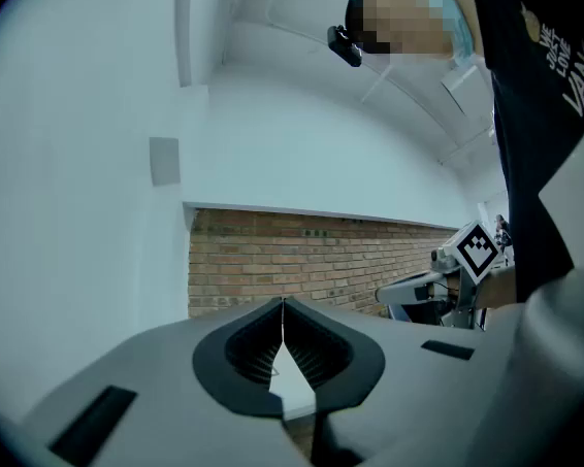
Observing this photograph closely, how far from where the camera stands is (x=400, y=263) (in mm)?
1368

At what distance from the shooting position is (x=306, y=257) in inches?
40.28

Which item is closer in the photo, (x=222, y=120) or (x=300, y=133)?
(x=222, y=120)

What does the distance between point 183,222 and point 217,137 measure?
54.9 cm

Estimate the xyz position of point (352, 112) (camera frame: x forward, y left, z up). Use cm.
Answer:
(136.8, -66.8, 128.5)

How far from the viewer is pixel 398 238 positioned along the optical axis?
1.426 m

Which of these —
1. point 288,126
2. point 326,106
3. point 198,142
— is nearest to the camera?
point 198,142

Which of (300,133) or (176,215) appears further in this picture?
(300,133)

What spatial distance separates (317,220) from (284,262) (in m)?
0.388

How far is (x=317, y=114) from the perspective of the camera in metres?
1.148

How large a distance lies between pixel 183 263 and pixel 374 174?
1540 millimetres

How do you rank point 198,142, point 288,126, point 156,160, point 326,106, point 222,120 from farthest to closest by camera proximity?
1. point 326,106
2. point 288,126
3. point 222,120
4. point 198,142
5. point 156,160

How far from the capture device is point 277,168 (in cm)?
89.8

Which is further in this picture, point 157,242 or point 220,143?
point 220,143

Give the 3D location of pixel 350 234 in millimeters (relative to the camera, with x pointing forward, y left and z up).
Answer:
(1195, -457, -10)

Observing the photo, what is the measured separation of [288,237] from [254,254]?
24.3 centimetres

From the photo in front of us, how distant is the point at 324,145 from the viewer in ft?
3.566

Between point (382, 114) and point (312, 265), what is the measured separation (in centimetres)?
221.7

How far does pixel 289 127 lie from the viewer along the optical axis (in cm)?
100.4

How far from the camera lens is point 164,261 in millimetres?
553

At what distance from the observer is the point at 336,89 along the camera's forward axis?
138.6 cm

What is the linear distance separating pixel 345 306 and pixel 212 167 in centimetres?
124.7

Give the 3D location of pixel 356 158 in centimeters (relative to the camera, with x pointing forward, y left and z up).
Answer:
(119.5, -55.1, 63.0)
